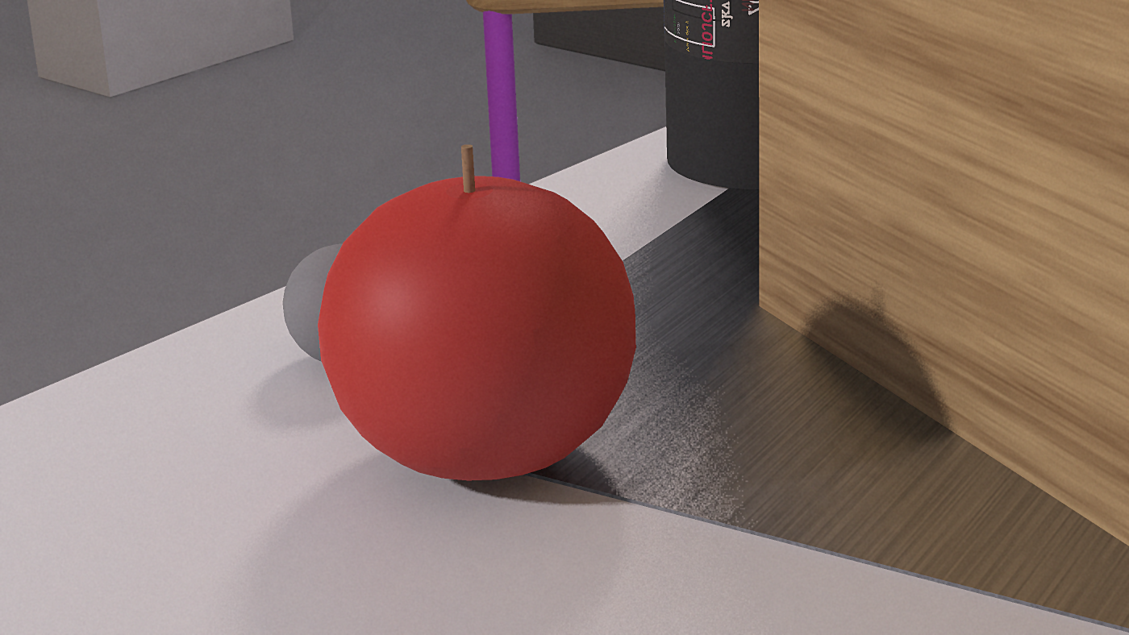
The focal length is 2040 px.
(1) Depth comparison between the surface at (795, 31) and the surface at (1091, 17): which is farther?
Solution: surface at (795, 31)
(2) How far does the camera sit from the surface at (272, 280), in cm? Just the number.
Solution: 250.9
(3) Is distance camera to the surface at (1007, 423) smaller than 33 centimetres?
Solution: nope
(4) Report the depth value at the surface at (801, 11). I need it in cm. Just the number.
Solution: 49.2
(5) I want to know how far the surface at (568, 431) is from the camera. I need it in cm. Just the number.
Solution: 43.8
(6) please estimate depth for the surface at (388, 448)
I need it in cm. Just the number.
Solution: 44.3
